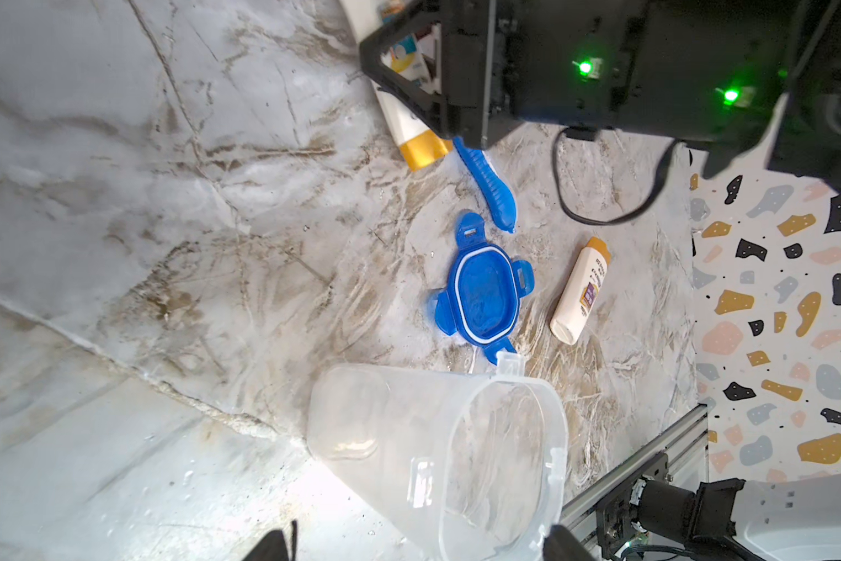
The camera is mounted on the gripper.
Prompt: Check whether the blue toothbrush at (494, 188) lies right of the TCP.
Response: yes

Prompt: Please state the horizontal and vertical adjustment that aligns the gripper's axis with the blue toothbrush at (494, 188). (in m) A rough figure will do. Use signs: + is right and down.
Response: [0.06, -0.05]

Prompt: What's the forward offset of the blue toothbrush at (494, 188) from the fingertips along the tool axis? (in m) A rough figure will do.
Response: 0.28

